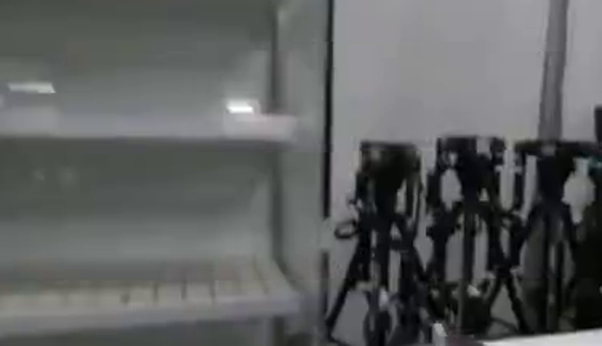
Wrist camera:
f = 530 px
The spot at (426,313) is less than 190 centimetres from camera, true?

Yep.

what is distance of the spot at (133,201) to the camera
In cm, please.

139.7 centimetres.

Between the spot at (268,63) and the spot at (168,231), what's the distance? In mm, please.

527 millimetres.

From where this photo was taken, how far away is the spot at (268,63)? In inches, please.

58.7 inches.

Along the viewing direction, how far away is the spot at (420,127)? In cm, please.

175.1 centimetres.

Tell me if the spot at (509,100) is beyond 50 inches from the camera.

Yep.

